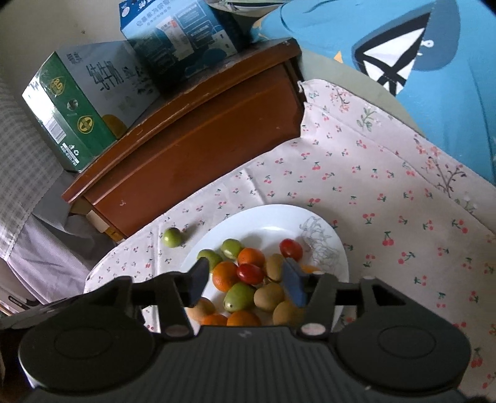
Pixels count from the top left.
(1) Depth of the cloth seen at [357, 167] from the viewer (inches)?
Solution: 10.8
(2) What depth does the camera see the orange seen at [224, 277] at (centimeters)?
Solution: 22.7
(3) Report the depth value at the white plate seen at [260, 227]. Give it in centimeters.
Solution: 28.2
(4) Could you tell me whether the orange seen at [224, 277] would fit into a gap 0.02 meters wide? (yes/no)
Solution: no
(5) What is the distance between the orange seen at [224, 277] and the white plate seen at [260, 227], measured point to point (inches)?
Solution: 3.2
